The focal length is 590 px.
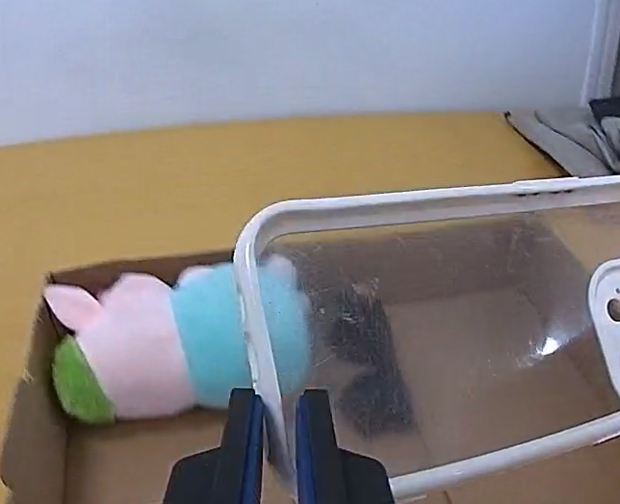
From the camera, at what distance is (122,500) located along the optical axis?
0.344 meters

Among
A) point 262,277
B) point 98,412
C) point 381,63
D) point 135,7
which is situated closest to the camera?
point 262,277

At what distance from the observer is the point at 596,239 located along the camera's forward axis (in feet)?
0.524

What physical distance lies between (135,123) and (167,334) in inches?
22.03

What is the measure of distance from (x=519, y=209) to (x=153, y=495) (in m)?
0.302

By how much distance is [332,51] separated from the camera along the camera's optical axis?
2.788 ft

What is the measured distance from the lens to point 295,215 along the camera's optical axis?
13.7 cm

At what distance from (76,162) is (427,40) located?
0.554 metres

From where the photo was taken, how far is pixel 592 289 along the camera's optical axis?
0.153m

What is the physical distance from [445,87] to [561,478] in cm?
70.0

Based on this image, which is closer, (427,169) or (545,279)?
(545,279)

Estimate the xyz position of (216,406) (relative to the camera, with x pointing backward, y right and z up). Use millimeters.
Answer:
(-378, -61, -101)

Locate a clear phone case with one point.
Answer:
[477, 333]

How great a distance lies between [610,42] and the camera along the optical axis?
3.071 ft

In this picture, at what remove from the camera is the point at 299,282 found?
5.42 inches

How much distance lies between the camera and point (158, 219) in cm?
63.7

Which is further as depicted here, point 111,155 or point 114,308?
point 111,155

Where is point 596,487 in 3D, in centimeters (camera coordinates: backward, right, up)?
(-36.6, 20.6, -16.7)
